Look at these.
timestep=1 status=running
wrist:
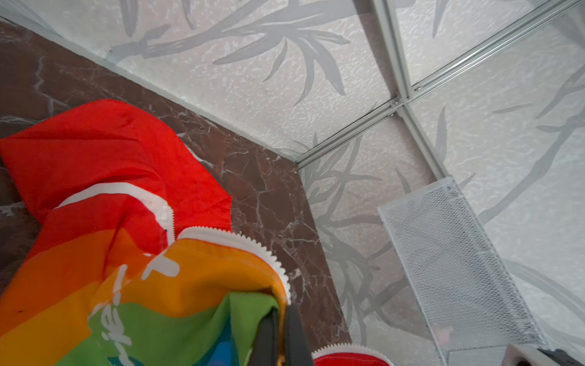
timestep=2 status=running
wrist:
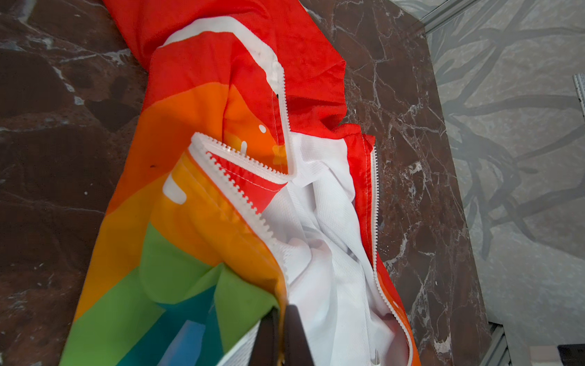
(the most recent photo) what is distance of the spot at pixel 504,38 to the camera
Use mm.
538 mm
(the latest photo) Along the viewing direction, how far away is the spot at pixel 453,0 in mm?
576 mm
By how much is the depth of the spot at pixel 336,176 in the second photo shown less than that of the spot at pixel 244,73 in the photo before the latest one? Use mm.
235 mm
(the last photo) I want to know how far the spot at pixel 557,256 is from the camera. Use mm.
503 mm
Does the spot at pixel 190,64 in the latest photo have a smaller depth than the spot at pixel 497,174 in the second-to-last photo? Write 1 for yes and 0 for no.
1
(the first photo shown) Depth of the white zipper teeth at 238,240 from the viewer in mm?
113 mm
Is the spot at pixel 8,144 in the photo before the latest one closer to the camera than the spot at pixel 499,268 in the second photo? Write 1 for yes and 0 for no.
1
